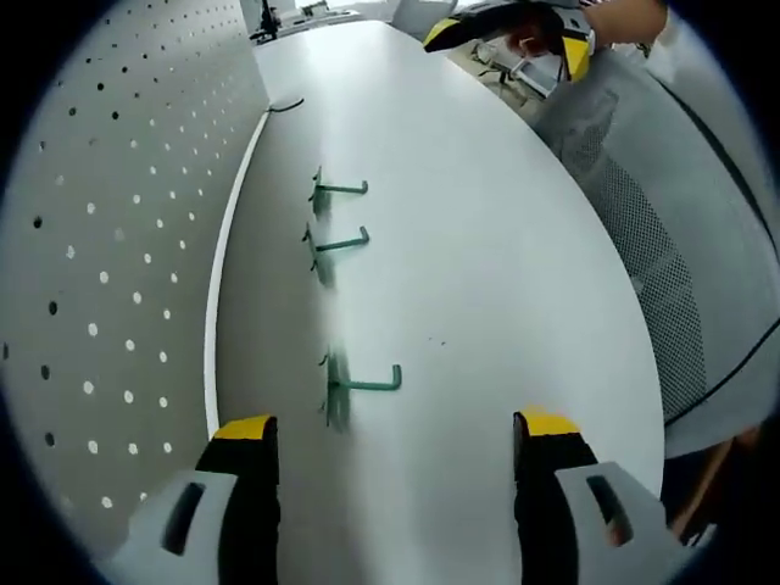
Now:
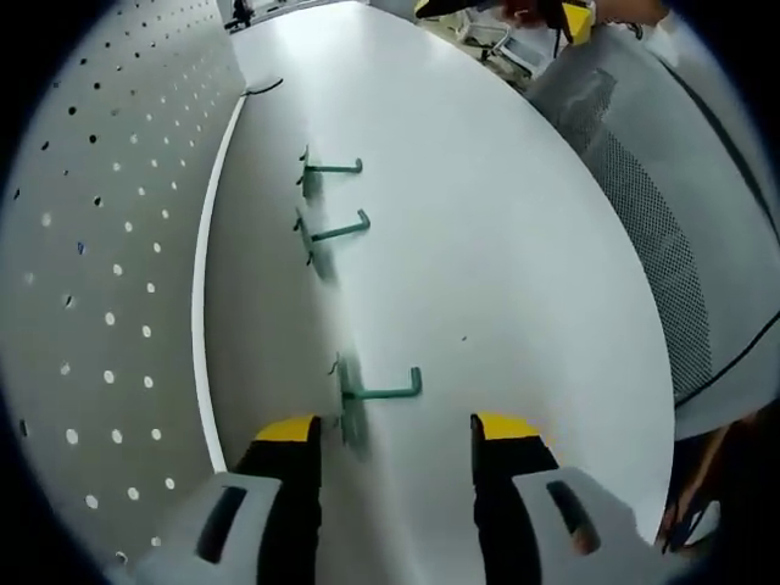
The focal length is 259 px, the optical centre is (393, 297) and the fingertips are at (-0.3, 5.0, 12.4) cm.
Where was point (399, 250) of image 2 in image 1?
[393, 262]
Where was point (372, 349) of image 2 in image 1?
[361, 346]
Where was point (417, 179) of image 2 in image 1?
[416, 200]
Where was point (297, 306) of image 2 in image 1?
[300, 306]
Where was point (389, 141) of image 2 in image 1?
[395, 165]
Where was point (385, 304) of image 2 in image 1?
[376, 308]
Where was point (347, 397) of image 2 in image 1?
[333, 386]
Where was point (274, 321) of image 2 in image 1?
[278, 317]
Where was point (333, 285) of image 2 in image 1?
[332, 290]
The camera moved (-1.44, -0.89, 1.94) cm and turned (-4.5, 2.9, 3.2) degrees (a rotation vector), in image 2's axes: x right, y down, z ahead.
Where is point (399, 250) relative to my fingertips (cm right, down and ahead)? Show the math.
Match in image 1: (393, 262)
Lens distortion: small
Without the rotation = (393, 262) rotated by (4.5, -2.9, -3.2) degrees = (377, 241)
Disparity in x = 377 - 399 = -22 px
Pixels from centre = 377 - 393 = -16 px
Depth = (focal length × move right - pixels from centre × move ahead) / disparity = (259 × (-1.44) - (-16) × 1.94) / (-22) = (-372.96 - (-31.04)) / (-22) = -341.92 / (-22) = 15.5 cm
Right of the camera = (x - centre x) × depth / focal length = (399 - 393) × 15.5 / 259 = 0.4 cm
Down from the camera = (y - centre y) × depth / focal length = (250 - 297) × 15.5 / 259 = -2.8 cm
From the fingertips = (right, down, depth) - fingertips = (0.4, -2.8, 15.5) - (-0.3, 5.0, 12.4) = (0.7, -7.8, 3.1) cm
Between the fingers? no
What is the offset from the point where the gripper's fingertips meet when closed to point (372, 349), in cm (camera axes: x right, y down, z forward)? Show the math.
Match in image 1: (361, 346)
Lens distortion: small
Without the rotation = (361, 346) rotated by (4.5, -2.9, -3.2) degrees = (350, 328)
Disparity in x = 350 - 372 = -22 px
Pixels from centre = 350 - 393 = -43 px
Depth = (focal length × move right - pixels from centre × move ahead) / disparity = (259 × (-1.44) - (-43) × 1.94) / (-22) = (-372.96 - (-83.42)) / (-22) = -289.54 / (-22) = 13.2 cm
Right of the camera = (x - centre x) × depth / focal length = (372 - 393) × 13.2 / 259 = -1.1 cm
Down from the camera = (y - centre y) × depth / focal length = (349 - 297) × 13.2 / 259 = 2.7 cm
From the fingertips = (right, down, depth) - fingertips = (-1.1, 2.7, 13.2) - (-0.3, 5.0, 12.4) = (-0.8, -2.3, 0.8) cm
Between the fingers? no
